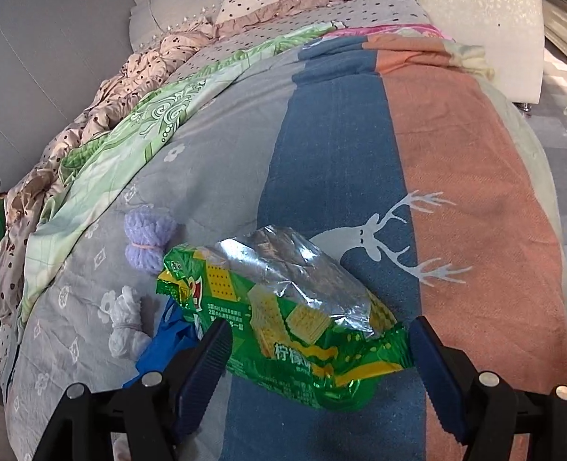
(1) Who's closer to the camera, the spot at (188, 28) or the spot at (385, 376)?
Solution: The spot at (385, 376).
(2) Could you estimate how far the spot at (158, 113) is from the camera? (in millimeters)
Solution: 625 mm.
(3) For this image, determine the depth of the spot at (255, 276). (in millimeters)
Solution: 118 mm.
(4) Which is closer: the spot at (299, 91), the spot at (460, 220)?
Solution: The spot at (460, 220).
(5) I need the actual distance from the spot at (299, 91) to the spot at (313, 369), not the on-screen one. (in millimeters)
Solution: 371 mm.
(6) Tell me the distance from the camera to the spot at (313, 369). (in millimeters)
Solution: 101 mm.
